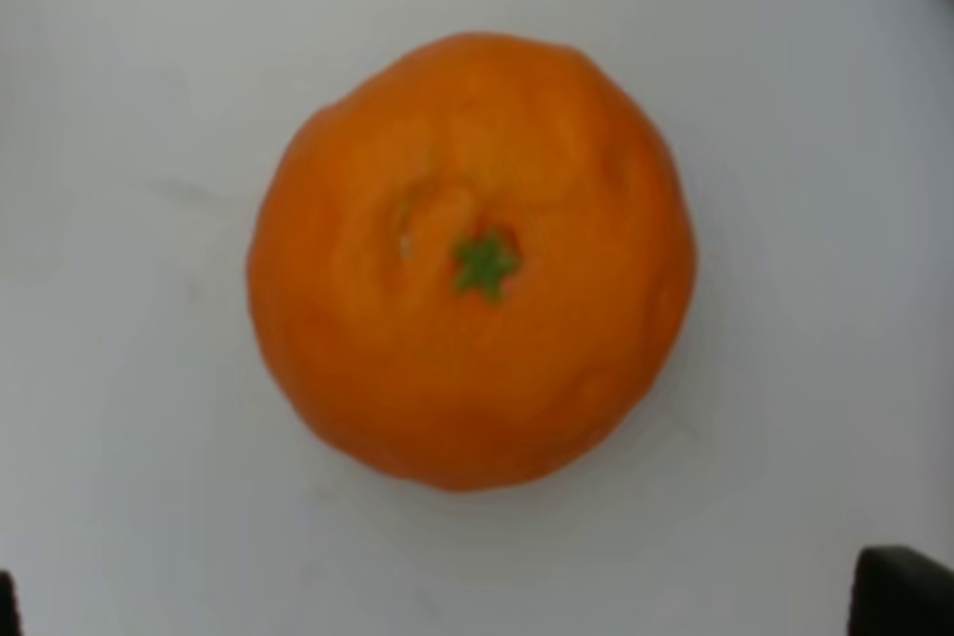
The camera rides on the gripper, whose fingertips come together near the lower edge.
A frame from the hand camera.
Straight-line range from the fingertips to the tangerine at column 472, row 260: 5.6 centimetres.
